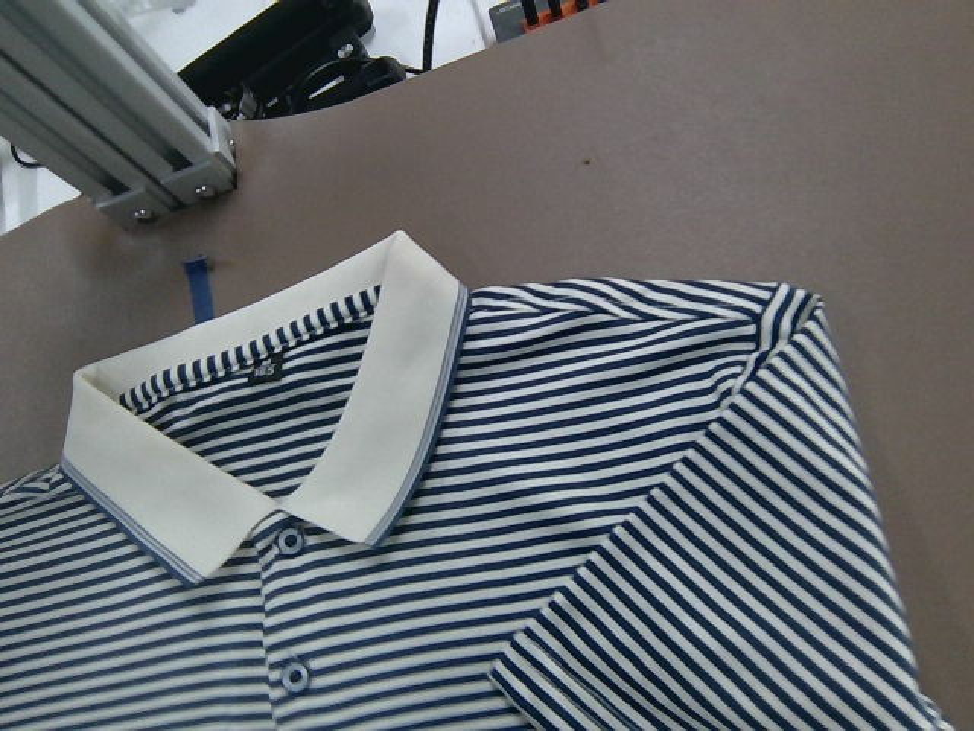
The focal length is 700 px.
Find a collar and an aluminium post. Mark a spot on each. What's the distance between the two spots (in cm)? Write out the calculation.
Collar: at (259, 442), depth ≈ 29.6 cm
Aluminium post: at (107, 124), depth ≈ 28.6 cm
Gap in the image plane ≈ 14.3 cm
Depth gap = 29.6 - 28.6 = 1.0 cm
Straight-line distance = sqrt(gap in the image plane^2 + depth gap^2) = sqrt(14.3^2 + 1.0^2) = 14.3 cm
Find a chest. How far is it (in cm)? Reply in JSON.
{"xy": [442, 609], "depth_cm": 25.7}
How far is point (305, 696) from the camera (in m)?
0.254
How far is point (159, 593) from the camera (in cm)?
28.4
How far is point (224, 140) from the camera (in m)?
0.325
